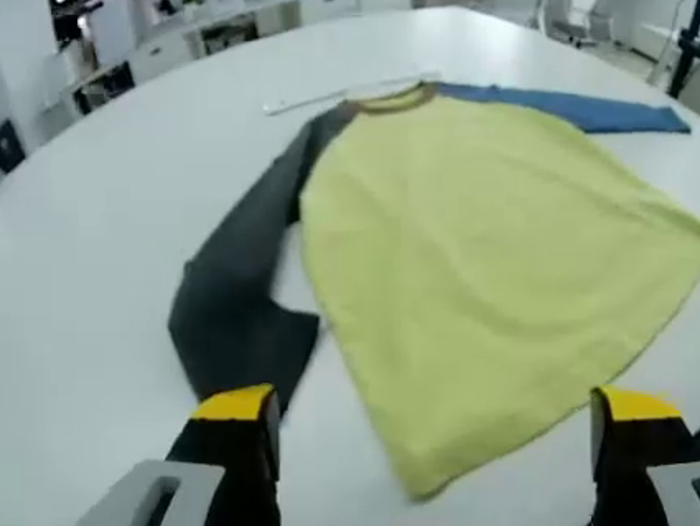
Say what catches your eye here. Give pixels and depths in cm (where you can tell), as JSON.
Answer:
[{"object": "thin pale strip", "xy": [346, 94], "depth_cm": 47.1}, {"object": "dark grey sleeve", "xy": [239, 287], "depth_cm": 24.8}, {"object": "blue sleeve", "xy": [585, 109], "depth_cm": 38.0}, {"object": "white round table", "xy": [58, 287]}]

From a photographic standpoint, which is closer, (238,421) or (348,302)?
(238,421)

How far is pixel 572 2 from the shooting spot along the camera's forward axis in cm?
247.8

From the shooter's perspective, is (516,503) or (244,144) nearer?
(516,503)

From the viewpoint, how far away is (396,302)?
234 millimetres

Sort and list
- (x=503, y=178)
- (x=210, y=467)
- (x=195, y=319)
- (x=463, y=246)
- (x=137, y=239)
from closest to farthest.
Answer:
(x=210, y=467)
(x=195, y=319)
(x=463, y=246)
(x=503, y=178)
(x=137, y=239)

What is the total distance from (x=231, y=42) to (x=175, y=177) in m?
4.388

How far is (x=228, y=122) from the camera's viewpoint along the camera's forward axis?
0.473 metres

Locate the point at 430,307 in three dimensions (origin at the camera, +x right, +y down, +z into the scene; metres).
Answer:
(0.053, 0.030, 0.227)

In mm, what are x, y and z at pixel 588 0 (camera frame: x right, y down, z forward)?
(2538, -3079, 2473)

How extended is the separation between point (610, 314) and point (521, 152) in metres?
0.202

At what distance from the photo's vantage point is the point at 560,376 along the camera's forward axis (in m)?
0.177

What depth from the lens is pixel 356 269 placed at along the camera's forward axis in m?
0.259

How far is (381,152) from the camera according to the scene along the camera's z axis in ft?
1.145

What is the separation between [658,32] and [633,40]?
2.940 m

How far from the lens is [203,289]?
0.788 ft

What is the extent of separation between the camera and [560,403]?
0.549ft

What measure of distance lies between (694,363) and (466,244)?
204mm
